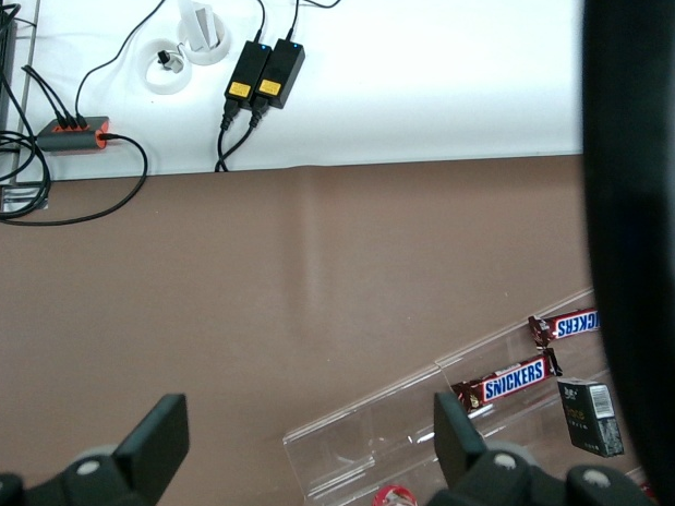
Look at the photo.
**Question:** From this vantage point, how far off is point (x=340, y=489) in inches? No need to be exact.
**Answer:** 21 inches

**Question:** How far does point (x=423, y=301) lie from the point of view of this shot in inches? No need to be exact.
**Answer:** 23 inches

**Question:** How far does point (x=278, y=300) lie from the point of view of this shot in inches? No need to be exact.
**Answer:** 24 inches

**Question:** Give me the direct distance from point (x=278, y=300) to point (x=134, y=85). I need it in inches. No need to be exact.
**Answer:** 16 inches

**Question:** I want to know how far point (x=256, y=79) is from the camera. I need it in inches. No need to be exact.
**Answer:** 25 inches

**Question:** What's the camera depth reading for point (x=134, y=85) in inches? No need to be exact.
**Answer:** 26 inches

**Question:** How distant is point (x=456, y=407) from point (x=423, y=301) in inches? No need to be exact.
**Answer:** 19 inches

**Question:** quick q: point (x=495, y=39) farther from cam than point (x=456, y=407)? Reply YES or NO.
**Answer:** YES

